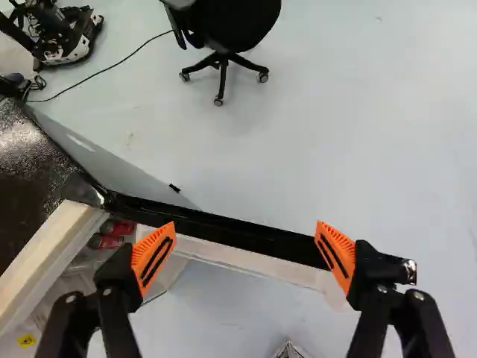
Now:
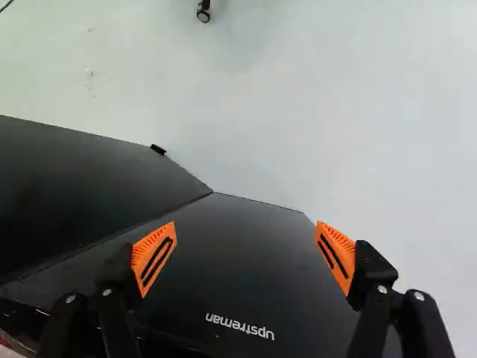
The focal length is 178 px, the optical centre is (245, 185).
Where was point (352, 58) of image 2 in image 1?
[322, 127]
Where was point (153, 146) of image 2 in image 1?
[171, 185]
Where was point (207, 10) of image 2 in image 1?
[221, 99]
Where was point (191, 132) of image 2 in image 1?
[203, 175]
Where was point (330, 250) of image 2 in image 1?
on the gripper
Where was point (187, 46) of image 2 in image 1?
[205, 119]
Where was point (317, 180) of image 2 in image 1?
[307, 214]
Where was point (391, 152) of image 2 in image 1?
[363, 190]
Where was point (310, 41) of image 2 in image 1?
[291, 117]
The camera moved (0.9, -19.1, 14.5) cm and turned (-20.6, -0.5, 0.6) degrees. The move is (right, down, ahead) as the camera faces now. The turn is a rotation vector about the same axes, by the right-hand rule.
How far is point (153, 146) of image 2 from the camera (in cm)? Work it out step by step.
Same point in image 1: (171, 185)
Lens distortion: small
Corrected for the turn = (171, 185) rotated by (20.6, 0.5, -0.6) degrees = (168, 119)
Shift in y = 119 - 146 = -27 px
Pixels from centre = 119 - 185 = -66 px
Depth = (focal length * move down - pixels from centre * move ahead) / shift = (178 * (-19.1) - (-66) * 14.5) / (-27) = (-3399.8 - (-957)) / (-27) = -2442.8 / (-27) = 90.5 cm
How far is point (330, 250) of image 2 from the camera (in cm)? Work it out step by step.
Same point in image 1: it moves with the camera, so can't triangulate
Depth by eye ~ 14.7 cm
